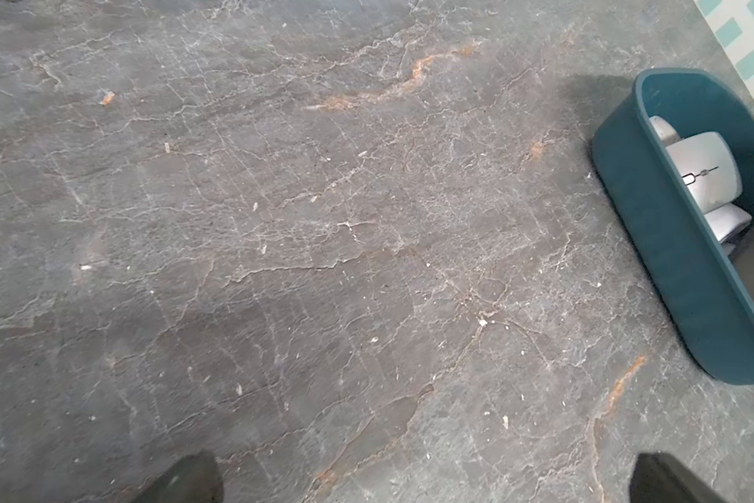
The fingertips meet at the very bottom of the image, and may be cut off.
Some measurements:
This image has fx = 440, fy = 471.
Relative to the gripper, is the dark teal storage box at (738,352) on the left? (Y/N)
N

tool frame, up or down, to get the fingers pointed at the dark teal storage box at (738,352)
down

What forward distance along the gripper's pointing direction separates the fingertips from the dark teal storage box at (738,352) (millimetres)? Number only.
170

